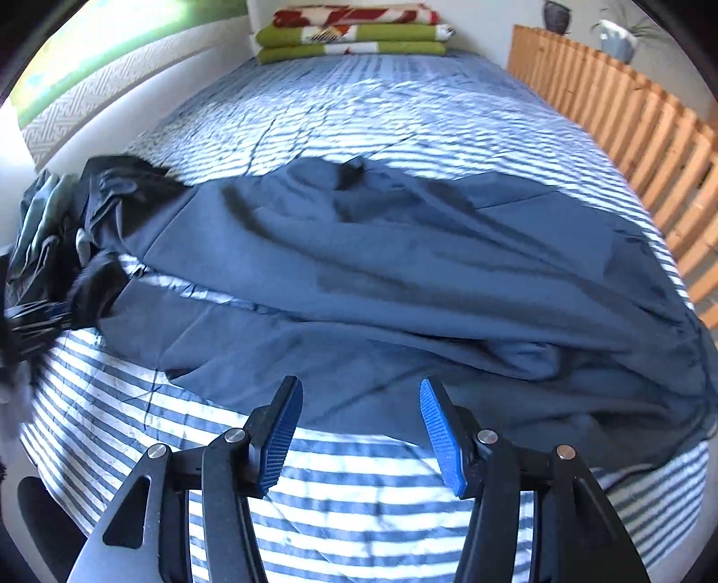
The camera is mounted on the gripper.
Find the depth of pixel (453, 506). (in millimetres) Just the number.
138
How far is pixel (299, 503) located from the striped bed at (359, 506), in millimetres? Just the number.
37
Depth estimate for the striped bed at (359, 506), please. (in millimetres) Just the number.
142
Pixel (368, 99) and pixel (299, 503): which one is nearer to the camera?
pixel (299, 503)
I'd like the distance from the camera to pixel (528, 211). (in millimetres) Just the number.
239
